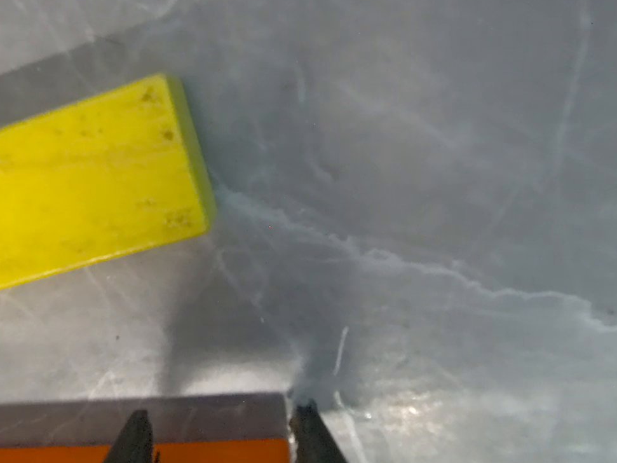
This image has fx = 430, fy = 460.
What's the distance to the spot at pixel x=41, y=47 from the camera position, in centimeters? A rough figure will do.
8 centimeters
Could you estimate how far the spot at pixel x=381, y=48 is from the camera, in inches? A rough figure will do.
4 inches
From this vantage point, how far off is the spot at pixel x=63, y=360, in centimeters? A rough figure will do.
10 centimeters
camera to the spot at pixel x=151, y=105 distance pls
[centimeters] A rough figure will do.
7 centimeters
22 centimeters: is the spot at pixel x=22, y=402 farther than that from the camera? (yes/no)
no
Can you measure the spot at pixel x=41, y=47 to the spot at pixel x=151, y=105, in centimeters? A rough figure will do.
3 centimeters
